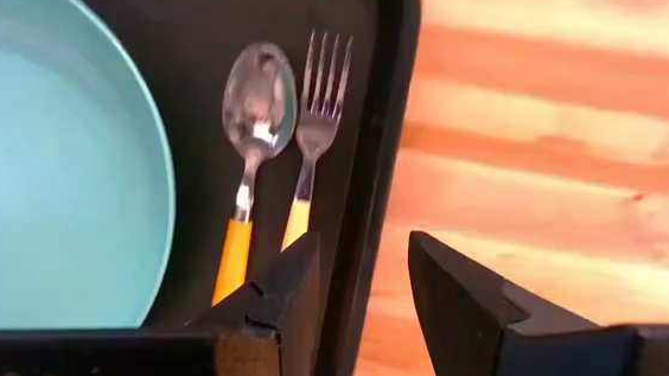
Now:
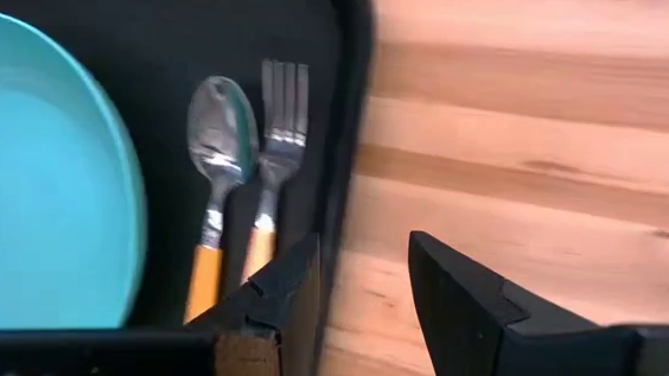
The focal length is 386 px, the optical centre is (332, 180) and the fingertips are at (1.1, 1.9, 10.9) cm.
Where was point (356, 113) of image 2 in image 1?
[402, 89]
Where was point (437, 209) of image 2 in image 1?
[464, 180]
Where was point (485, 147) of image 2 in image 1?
[507, 124]
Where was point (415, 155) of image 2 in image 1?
[446, 131]
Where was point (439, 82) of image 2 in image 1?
[471, 64]
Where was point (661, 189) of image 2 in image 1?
[641, 160]
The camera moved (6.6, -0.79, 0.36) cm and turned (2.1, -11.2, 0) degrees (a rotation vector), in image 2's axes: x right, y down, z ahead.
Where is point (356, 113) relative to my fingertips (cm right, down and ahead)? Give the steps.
In image 1: (402, 89)
Lens distortion: small
Without the rotation = (402, 89) rotated by (-2.1, 11.2, 0) degrees = (483, 99)
Disparity in x = 483 - 356 = 127 px
Pixels from centre = 483 - 332 = 151 px
Depth = (focal length × move right - pixels from centre × move ahead) / disparity = (386 × 6.6 - 151 × 0.36) / 127 = (2547.6 - 54.36) / 127 = 2493.24 / 127 = 19.6 cm
Right of the camera = (x - centre x) × depth / focal length = (356 - 332) × 19.6 / 386 = 1.2 cm
Down from the camera = (y - centre y) × depth / focal length = (113 - 180) × 19.6 / 386 = -3.4 cm
From the fingertips = (right, down, depth) - fingertips = (1.2, -3.4, 19.6) - (1.1, 1.9, 10.9) = (0.1, -5.3, 8.7) cm
Would the fingertips close on that exact spot? no
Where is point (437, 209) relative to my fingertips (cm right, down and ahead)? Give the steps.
In image 1: (464, 180)
Lens distortion: small
Without the rotation = (464, 180) rotated by (-2.1, 11.2, 0) degrees = (556, 195)
Disparity in x = 556 - 437 = 119 px
Pixels from centre = 556 - 332 = 224 px
Depth = (focal length × move right - pixels from centre × move ahead) / disparity = (386 × 6.6 - 224 × 0.36) / 119 = (2547.6 - 80.64) / 119 = 2466.96 / 119 = 20.7 cm
Right of the camera = (x - centre x) × depth / focal length = (437 - 332) × 20.7 / 386 = 5.6 cm
Down from the camera = (y - centre y) × depth / focal length = (209 - 180) × 20.7 / 386 = 1.6 cm
From the fingertips = (right, down, depth) - fingertips = (5.6, 1.6, 20.7) - (1.1, 1.9, 10.9) = (4.5, -0.3, 9.8) cm
Would the fingertips close on that exact spot? no
